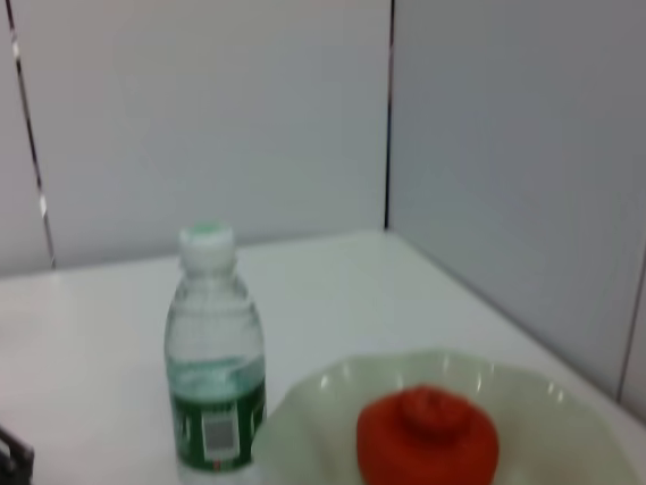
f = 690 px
farther from viewpoint the point at (48,421) vs the point at (425,2):
The point at (425,2)
camera range to the point at (36,294):
716 mm
depth at the point at (533,389):
460 mm
the point at (332,147) / the point at (564,314) distance:
355 mm
